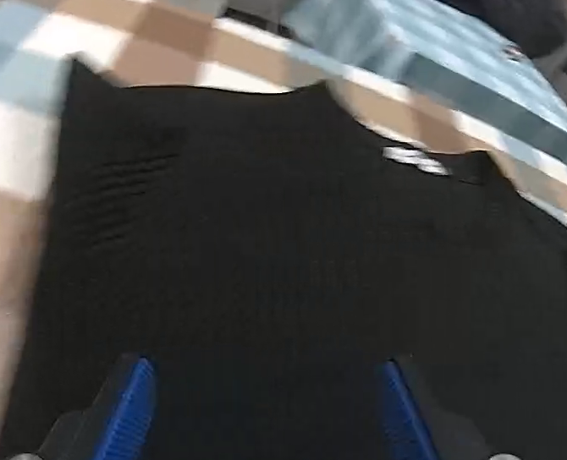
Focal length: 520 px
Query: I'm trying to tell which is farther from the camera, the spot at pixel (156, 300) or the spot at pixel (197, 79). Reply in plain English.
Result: Of the spot at pixel (156, 300) and the spot at pixel (197, 79), the more remote from the camera is the spot at pixel (197, 79).
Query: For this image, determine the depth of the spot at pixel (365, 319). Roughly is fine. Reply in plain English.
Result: The distance between the lens and the spot at pixel (365, 319) is 28 cm.
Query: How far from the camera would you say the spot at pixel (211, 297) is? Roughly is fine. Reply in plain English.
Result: The photo places the spot at pixel (211, 297) at a depth of 24 cm.
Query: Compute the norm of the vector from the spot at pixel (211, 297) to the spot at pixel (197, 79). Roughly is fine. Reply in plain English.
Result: The direct distance between the spot at pixel (211, 297) and the spot at pixel (197, 79) works out to 21 cm.
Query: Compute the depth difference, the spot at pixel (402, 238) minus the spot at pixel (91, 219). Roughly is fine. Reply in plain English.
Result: In this image, the spot at pixel (402, 238) is behind the spot at pixel (91, 219) by roughly 9 cm.
